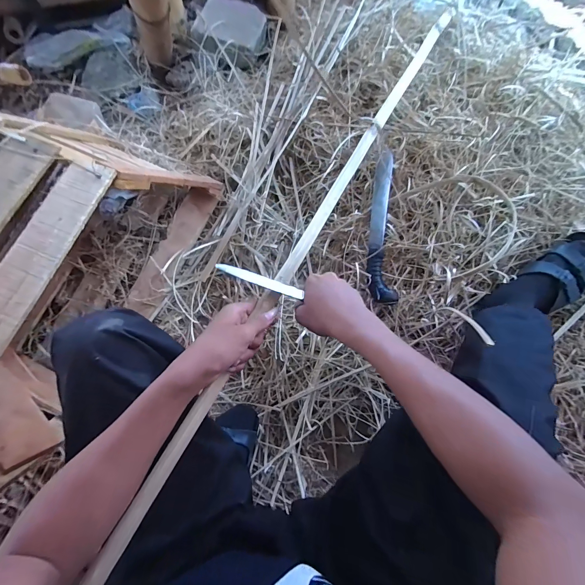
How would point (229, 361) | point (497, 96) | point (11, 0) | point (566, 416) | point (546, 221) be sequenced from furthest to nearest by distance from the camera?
point (11, 0) > point (497, 96) > point (546, 221) > point (566, 416) > point (229, 361)

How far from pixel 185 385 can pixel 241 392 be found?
380 mm

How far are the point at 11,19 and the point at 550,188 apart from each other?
1.526 m

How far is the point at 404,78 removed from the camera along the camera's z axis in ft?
1.946

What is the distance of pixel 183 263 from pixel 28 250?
33.2 cm

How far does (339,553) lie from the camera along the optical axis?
1.212 feet

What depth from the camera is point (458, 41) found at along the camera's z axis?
810 mm

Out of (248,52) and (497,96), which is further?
(248,52)

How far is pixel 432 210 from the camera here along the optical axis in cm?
70.9

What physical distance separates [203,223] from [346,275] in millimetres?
383

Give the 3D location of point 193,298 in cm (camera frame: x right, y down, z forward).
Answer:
(-23.2, 1.3, 73.2)

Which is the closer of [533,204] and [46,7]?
[533,204]

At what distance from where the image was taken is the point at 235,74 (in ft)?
2.929

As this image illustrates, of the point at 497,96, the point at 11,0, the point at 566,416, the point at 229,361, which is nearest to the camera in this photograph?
the point at 229,361

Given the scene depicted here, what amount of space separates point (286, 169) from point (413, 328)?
0.516m

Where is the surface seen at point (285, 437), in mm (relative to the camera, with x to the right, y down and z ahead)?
(-16, 308, 662)

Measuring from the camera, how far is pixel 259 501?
23.54 inches

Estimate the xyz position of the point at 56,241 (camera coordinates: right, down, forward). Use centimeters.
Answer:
(-33.4, -7.2, 43.9)

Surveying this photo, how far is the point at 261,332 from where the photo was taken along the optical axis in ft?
1.288

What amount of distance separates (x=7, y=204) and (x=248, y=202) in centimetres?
43.6

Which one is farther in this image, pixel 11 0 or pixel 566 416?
pixel 11 0

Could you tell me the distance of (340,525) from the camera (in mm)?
376

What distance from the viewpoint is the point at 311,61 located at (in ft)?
2.765
